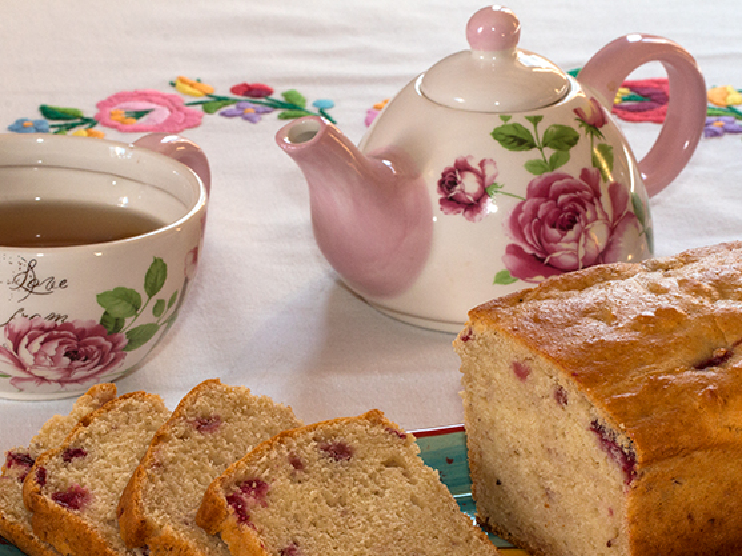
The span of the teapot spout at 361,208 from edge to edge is 0.043 m.
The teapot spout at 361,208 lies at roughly 0.603 m from the camera.
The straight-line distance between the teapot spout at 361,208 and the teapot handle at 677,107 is 0.155 m.
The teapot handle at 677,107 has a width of 0.057 m.
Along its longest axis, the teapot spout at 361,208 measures 0.072 m.
